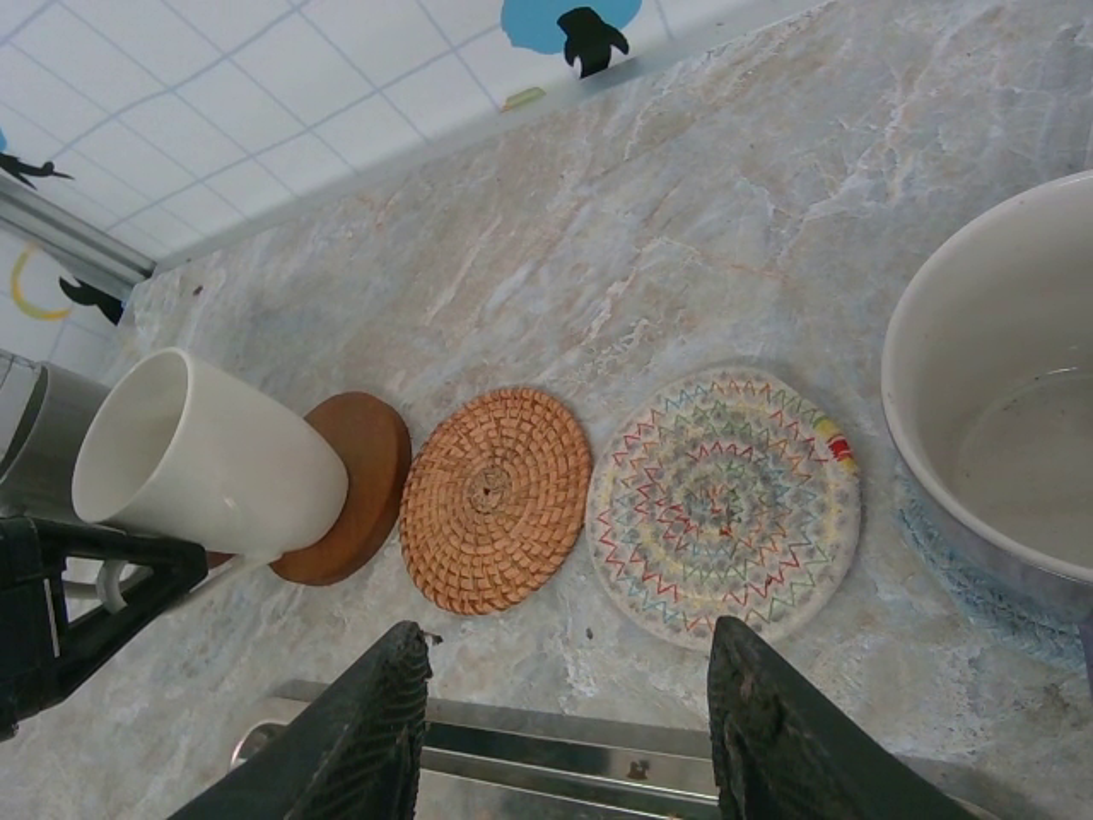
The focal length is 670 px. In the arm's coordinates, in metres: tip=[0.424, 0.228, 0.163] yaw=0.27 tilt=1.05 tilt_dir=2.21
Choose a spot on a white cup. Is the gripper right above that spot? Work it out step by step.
White cup: at (192, 456)
Where the gripper would land: (823, 714)
Error right in the picture ≈ -0.206 m
Error up in the picture ≈ 0.096 m
Picture right, in the arm's axes = (cos(yaw), sin(yaw)) = (cos(0.27), sin(0.27)) = (0.964, 0.267)
Picture up, in the arm's axes = (-sin(yaw), cos(yaw)) = (-0.267, 0.964)
Move = error right * picture right + error up * picture up = -0.206 * (0.964, 0.267) + 0.096 * (-0.267, 0.964) = (-0.224, 0.038) m
New position = tip + move = (0.424, 0.228) + (-0.224, 0.038) = (0.200, 0.266) m
Distance to move = sqrt((-0.224)^2 + 0.038^2) = 0.227 m
Lined up (within 0.02 m)? 0.227 >= 0.02, so no
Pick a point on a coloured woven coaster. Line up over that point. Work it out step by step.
Coloured woven coaster: at (723, 511)
Where the gripper would land: (823, 714)
Error right in the picture ≈ -0.022 m
Error up in the picture ≈ 0.068 m
Picture right, in the arm's axes = (cos(yaw), sin(yaw)) = (cos(0.27), sin(0.27)) = (0.964, 0.267)
Picture up, in the arm's axes = (-sin(yaw), cos(yaw)) = (-0.267, 0.964)
Move = error right * picture right + error up * picture up = -0.022 * (0.964, 0.267) + 0.068 * (-0.267, 0.964) = (-0.039, 0.060) m
New position = tip + move = (0.424, 0.228) + (-0.039, 0.060) = (0.385, 0.288) m
Distance to move = sqrt((-0.039)^2 + 0.060^2) = 0.072 m
Already lined up (within 0.02 m)? 0.072 >= 0.02, so no
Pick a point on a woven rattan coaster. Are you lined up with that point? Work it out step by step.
Woven rattan coaster: at (496, 494)
Where the gripper would land: (823, 714)
Error right in the picture ≈ -0.127 m
Error up in the picture ≈ 0.097 m
Picture right, in the arm's axes = (cos(yaw), sin(yaw)) = (cos(0.27), sin(0.27)) = (0.964, 0.267)
Picture up, in the arm's axes = (-sin(yaw), cos(yaw)) = (-0.267, 0.964)
Move = error right * picture right + error up * picture up = -0.127 * (0.964, 0.267) + 0.097 * (-0.267, 0.964) = (-0.148, 0.060) m
New position = tip + move = (0.424, 0.228) + (-0.148, 0.060) = (0.276, 0.288) m
Distance to move = sqrt((-0.148)^2 + 0.060^2) = 0.160 m
Lined up (within 0.02 m)? 0.160 >= 0.02, so no
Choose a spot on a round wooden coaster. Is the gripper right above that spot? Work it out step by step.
Round wooden coaster: at (359, 426)
Where the gripper would land: (823, 714)
Error right in the picture ≈ -0.217 m
Error up in the picture ≈ 0.152 m
Picture right, in the arm's axes = (cos(yaw), sin(yaw)) = (cos(0.27), sin(0.27)) = (0.964, 0.267)
Picture up, in the arm's axes = (-sin(yaw), cos(yaw)) = (-0.267, 0.964)
Move = error right * picture right + error up * picture up = -0.217 * (0.964, 0.267) + 0.152 * (-0.267, 0.964) = (-0.250, 0.089) m
New position = tip + move = (0.424, 0.228) + (-0.250, 0.089) = (0.174, 0.317) m
Distance to move = sqrt((-0.250)^2 + 0.089^2) = 0.265 m
Lined up (within 0.02 m)? 0.265 >= 0.02, so no
